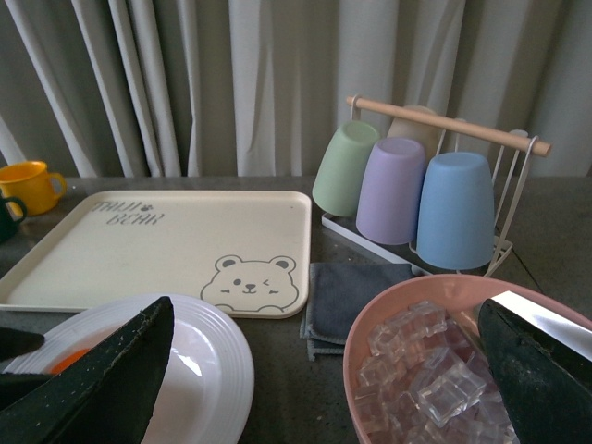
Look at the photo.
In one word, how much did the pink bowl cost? Unknown
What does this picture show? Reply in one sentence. A dark tabletop in front of pale curtains holds a cream tray with a bear drawing, a white plate, a pink bowl of clear cubes, a folded grey cloth and a rack of pastel cups, with dark gripper fingers at the lower edges.
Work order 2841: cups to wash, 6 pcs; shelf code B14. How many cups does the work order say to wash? 6 pcs
Identify whichever of the point at (461, 312) and the wooden bar at (444, 121) lies farther from the camera. wooden bar at (444, 121)
